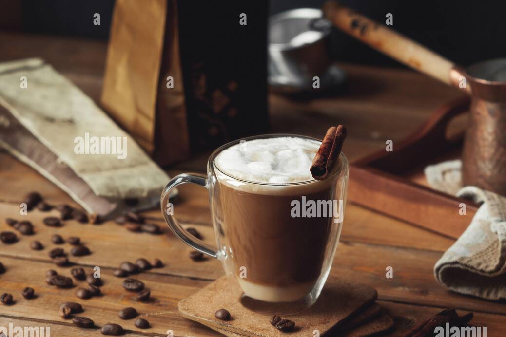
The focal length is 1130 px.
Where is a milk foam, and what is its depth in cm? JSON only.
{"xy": [269, 160], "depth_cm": 67.3}
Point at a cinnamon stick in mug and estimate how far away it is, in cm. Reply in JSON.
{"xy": [328, 152], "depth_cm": 66.2}
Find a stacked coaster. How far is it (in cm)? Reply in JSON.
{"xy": [311, 324], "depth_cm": 68.8}
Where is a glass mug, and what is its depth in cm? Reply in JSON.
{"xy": [270, 229], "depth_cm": 66.8}
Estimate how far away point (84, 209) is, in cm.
86.9
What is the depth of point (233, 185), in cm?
66.1
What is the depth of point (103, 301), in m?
0.74
